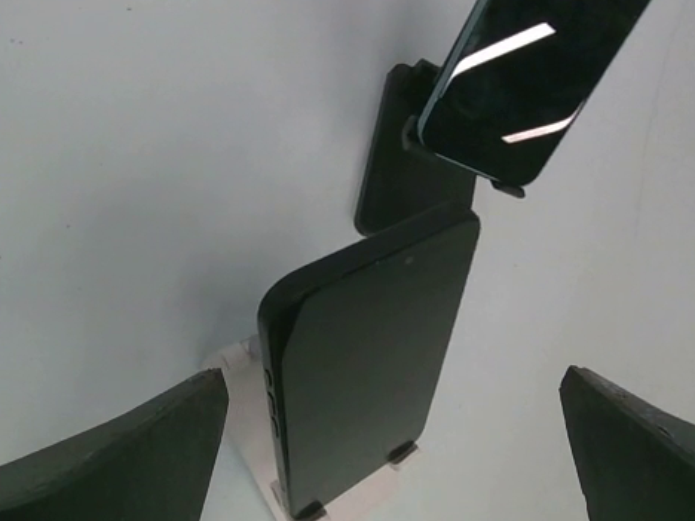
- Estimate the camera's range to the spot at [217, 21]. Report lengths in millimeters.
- The spot at [217, 21] sits about 338 mm away.
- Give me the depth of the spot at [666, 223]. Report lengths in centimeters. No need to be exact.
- Roughly 43 cm.
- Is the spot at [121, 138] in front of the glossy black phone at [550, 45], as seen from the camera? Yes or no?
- No
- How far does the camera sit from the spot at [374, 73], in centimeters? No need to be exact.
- 37 cm from the camera.
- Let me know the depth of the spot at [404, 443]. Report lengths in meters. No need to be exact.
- Its depth is about 0.26 m.
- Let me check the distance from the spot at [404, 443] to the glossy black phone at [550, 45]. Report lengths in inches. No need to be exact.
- Somewhere around 8 in.
